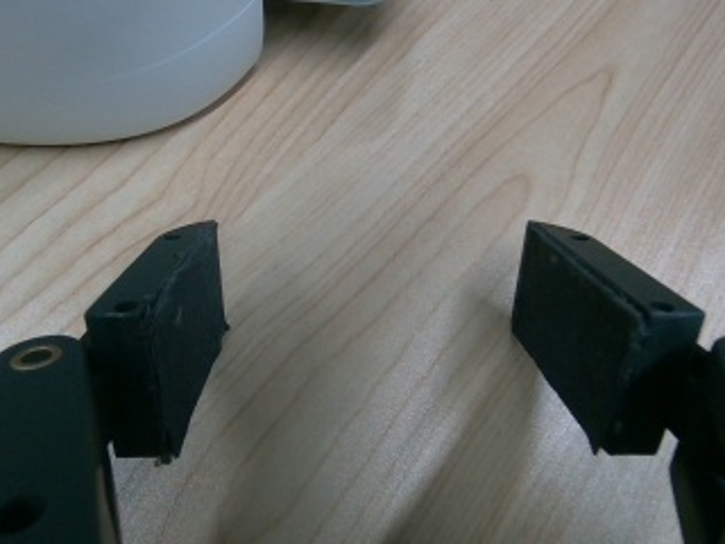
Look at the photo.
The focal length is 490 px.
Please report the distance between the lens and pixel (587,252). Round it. About 8 centimetres
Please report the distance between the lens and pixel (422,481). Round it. About 9 centimetres
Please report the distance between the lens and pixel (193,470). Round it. About 9 centimetres
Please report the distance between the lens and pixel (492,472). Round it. About 9 centimetres
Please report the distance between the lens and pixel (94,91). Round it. About 11 centimetres
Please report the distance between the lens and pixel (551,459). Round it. About 10 centimetres
